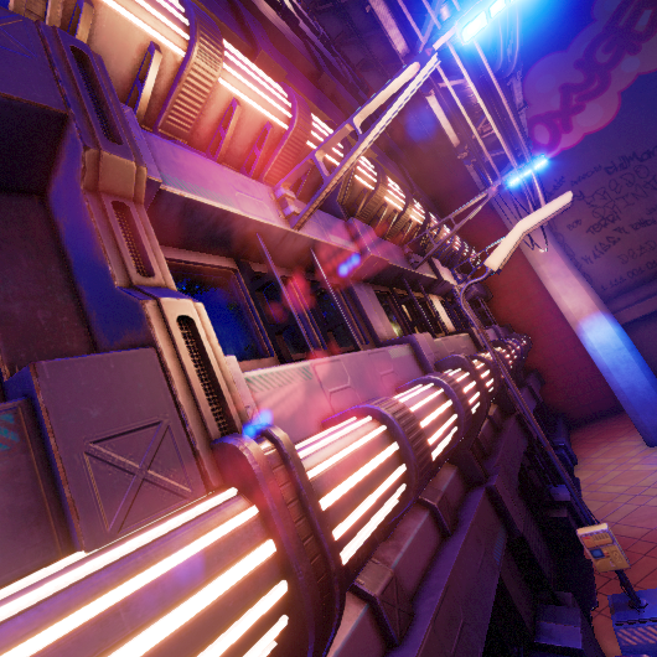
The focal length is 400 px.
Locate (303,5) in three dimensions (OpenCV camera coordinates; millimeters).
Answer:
(-1225, -14920, 18504)

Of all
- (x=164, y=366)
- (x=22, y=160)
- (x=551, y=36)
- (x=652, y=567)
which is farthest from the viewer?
(x=551, y=36)

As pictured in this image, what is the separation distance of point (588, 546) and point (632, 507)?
20.0 ft

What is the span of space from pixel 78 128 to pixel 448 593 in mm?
4595

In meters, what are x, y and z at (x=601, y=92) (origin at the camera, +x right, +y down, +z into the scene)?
(10.69, -9.27, 16.27)

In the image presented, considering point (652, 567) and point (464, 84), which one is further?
point (464, 84)

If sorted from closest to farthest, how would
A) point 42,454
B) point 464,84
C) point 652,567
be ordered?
point 42,454 → point 652,567 → point 464,84

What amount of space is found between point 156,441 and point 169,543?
44cm

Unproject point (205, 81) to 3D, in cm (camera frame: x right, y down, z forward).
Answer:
(-135, -269, 429)

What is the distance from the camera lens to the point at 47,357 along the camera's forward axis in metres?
2.05

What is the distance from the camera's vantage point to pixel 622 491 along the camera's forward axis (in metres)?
10.7

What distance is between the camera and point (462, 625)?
141 inches

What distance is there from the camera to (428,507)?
190 inches

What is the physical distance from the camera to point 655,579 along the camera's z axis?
7.15 m

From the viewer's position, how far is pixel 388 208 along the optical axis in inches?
375

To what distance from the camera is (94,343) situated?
2235 millimetres

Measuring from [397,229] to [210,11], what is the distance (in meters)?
6.04

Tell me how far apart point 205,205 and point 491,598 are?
16.4ft

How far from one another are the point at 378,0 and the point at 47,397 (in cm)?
815

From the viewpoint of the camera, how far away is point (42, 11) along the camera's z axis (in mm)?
2904

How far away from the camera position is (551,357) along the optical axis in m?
19.1

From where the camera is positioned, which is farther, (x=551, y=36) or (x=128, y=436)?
(x=551, y=36)

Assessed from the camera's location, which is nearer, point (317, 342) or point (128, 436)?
point (128, 436)
